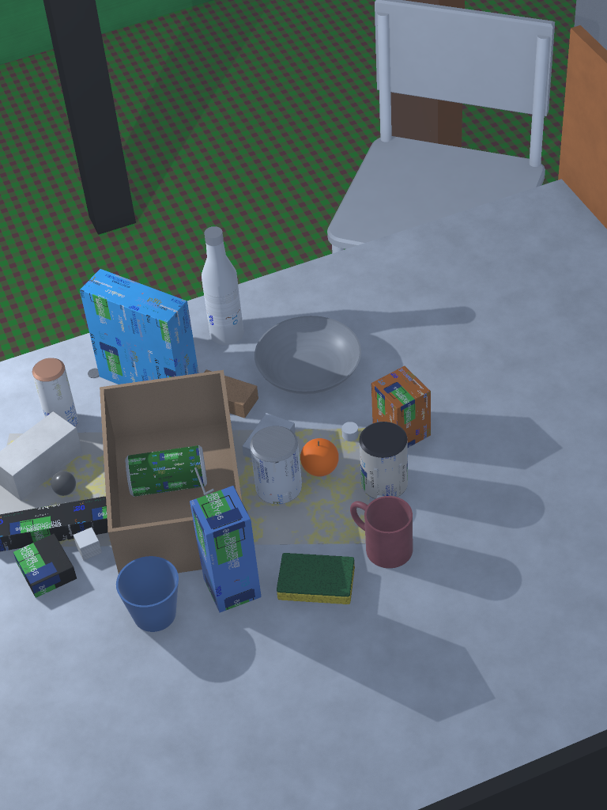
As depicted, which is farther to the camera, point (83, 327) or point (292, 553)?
point (83, 327)

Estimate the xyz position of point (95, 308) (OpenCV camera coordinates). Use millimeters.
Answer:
(-341, -157, 2428)

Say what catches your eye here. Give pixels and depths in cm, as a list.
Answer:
- can (383, 459): 226.1 cm
- mug (386, 530): 228.7 cm

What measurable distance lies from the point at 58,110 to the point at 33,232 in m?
0.596

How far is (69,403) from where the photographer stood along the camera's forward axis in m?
2.439

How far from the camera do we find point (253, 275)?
13.416 feet

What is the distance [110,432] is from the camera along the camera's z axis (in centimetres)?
238.1

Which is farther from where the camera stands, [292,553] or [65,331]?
[65,331]

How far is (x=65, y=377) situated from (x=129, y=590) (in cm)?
40.1

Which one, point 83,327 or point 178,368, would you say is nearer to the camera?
point 178,368

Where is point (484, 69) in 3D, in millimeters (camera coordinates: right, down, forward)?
(424, -785, 3473)

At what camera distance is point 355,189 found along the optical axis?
3.590 metres

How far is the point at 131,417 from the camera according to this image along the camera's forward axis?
2427mm

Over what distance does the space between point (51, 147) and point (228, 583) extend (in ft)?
8.811

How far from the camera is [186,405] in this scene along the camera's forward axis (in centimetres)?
242.4

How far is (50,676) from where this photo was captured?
214.8cm

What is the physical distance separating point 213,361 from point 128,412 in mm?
218

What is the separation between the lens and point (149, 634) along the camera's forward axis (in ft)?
7.179
